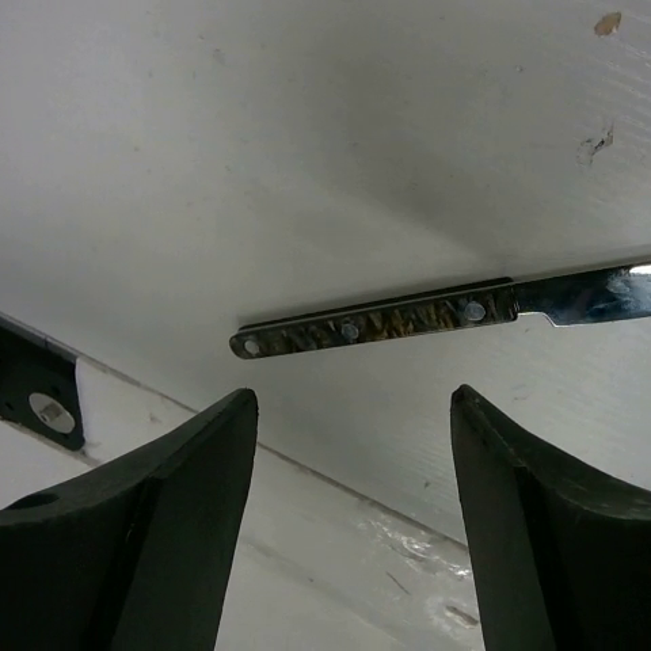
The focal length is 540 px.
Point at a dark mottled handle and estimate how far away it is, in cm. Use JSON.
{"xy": [482, 304], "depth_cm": 17.0}
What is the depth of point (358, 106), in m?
0.153
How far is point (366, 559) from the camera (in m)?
0.277
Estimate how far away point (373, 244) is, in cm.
17.7
